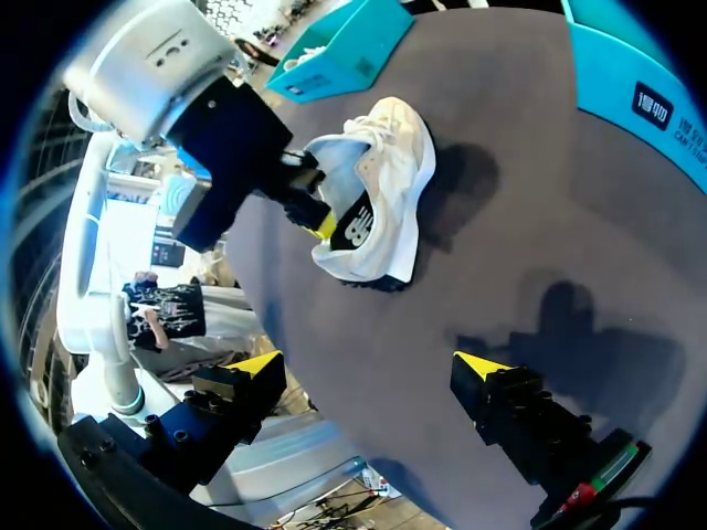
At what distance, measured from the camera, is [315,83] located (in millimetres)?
425

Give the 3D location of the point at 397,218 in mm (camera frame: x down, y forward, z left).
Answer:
(-61, 260, -32)

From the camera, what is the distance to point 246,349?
249.1 cm

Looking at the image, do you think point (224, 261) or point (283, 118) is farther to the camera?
point (224, 261)

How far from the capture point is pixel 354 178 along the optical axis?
0.937ft

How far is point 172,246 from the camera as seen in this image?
12.133 feet

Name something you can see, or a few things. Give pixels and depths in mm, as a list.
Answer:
- shoe (387,188): 243 mm

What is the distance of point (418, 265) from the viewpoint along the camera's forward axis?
297mm

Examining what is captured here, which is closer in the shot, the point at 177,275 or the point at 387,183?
the point at 387,183

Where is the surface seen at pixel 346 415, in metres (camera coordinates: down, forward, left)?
(0.255, 0.353, 0.040)

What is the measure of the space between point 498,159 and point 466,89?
0.478 feet

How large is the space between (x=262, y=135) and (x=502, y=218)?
0.250 meters

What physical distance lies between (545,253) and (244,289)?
2.512 ft

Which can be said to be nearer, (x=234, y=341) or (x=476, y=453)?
(x=476, y=453)

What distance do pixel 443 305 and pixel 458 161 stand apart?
189 millimetres

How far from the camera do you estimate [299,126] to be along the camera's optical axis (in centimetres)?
56.3

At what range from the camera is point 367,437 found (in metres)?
0.320

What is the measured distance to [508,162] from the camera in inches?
8.82
